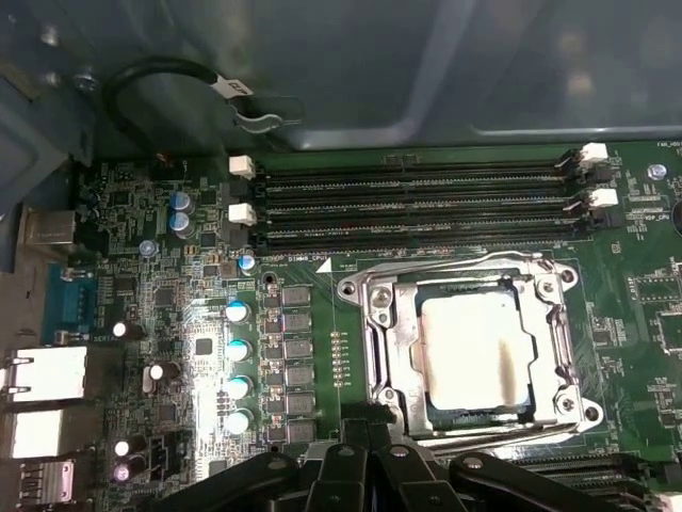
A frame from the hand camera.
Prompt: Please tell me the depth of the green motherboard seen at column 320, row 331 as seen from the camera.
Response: 6.8 inches or so.

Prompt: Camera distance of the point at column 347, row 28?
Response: I'd say 5.0 inches.

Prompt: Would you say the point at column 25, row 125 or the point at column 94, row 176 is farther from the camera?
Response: The point at column 94, row 176 is deeper.

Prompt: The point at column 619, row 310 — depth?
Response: Close to 7.1 inches.

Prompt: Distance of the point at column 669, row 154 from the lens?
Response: Maybe 7.8 inches.

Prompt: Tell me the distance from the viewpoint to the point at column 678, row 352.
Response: Roughly 7.0 inches.

